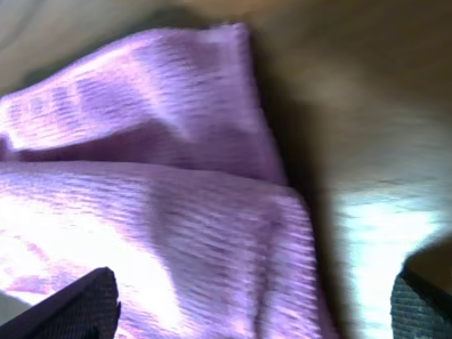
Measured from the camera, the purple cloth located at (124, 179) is 12.1 centimeters away.
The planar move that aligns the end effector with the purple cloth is 4.3 centimeters to the left and 1.6 centimeters up.
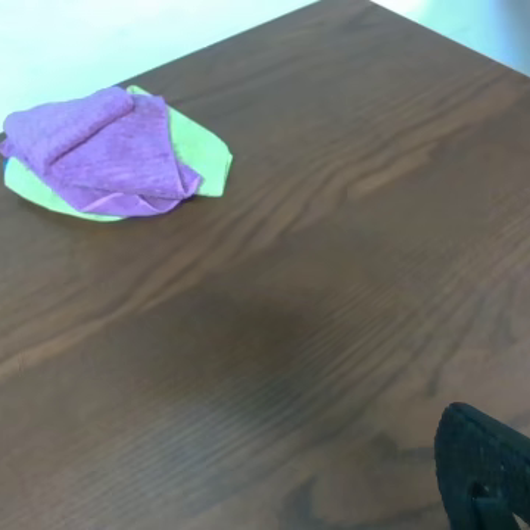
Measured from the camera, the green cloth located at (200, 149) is 48.5 centimeters away.
